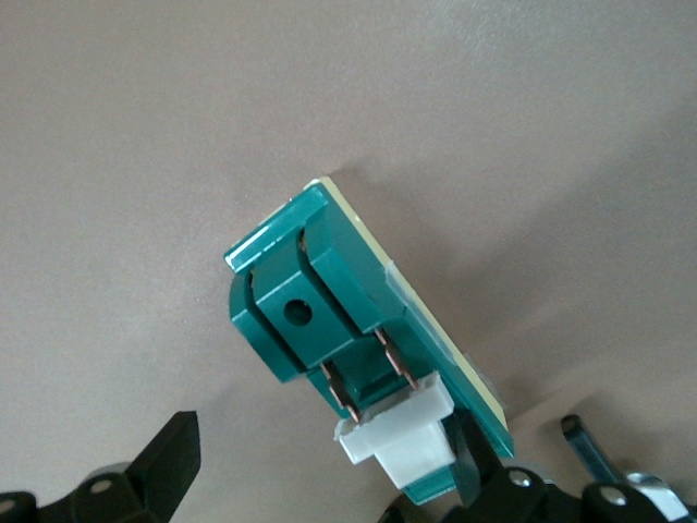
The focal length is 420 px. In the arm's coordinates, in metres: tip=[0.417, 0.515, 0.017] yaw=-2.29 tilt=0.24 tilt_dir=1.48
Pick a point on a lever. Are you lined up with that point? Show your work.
Lever: at (405, 441)
Spot straight below the gripper: (334, 391)
Offset right in the picture ~ 0.034 m
Offset up in the picture ~ 0.013 m (measured parallel to the ground, though from here the point appears below the landing spot)
Picture right, in the arm's axes = (cos(yaw), sin(yaw)) = (cos(-2.29), sin(-2.29)) = (-0.659, -0.752)
Picture up, in the arm's axes = (-sin(yaw), cos(yaw)) = (0.752, -0.659)
Move = offset right * picture right + offset up * picture up = 0.034 * (-0.659, -0.752) + 0.013 * (0.752, -0.659) = (-0.013, -0.034) m
Target = tip + move = (0.417, 0.515) + (-0.013, -0.034) = (0.404, 0.481) m
Length of the move = sqrt((-0.013)**2 + (-0.034)**2) = 0.036 m
Lined up (within 0.02 m)? 0.036 >= 0.02, so no
